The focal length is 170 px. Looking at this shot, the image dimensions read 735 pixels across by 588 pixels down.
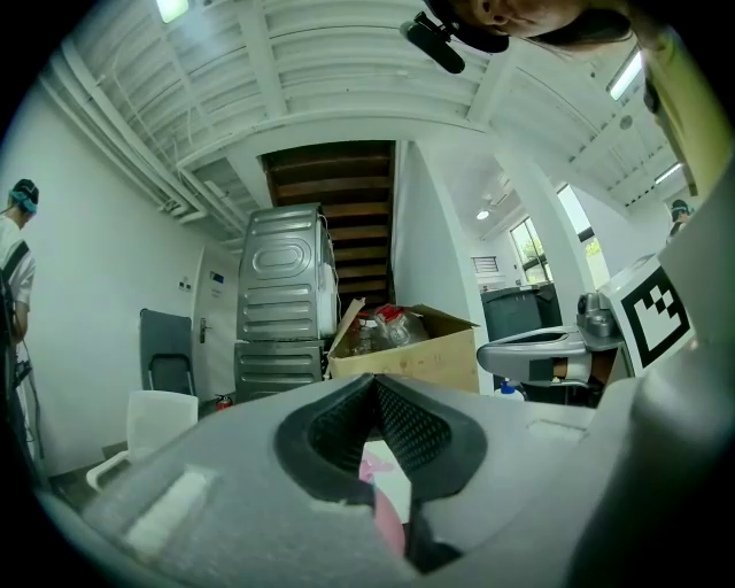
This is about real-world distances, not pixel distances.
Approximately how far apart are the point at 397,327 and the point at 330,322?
0.363 m

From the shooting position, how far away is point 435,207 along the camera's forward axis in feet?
3.522

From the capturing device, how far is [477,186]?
4244 mm

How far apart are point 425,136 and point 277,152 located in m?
1.388

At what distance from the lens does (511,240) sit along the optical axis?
21.644ft

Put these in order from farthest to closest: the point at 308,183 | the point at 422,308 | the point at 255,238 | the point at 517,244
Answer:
the point at 517,244
the point at 308,183
the point at 255,238
the point at 422,308

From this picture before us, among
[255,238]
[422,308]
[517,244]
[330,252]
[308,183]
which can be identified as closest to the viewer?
[422,308]

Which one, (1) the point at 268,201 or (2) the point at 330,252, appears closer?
(2) the point at 330,252

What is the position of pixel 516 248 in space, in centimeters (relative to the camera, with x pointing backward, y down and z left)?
(-648.5, -200.9, -675.4)

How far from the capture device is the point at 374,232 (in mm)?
1907

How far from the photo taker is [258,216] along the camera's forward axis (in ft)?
3.109

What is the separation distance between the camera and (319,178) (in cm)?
151.0

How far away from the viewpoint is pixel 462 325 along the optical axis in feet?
2.071

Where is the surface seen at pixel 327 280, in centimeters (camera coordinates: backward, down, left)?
(-105.6, -7.0, 26.0)

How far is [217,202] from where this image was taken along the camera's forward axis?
1370mm

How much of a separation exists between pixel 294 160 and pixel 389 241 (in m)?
1.315

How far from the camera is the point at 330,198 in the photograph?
1.615m

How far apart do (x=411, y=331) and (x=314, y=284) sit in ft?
1.834

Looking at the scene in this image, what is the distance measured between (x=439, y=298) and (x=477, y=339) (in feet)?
1.395

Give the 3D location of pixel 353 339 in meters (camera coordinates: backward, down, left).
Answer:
(-0.870, 0.244, 0.085)

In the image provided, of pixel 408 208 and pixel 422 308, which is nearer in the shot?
pixel 422 308

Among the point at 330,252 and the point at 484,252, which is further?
the point at 484,252

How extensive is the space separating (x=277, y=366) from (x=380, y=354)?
0.573 meters
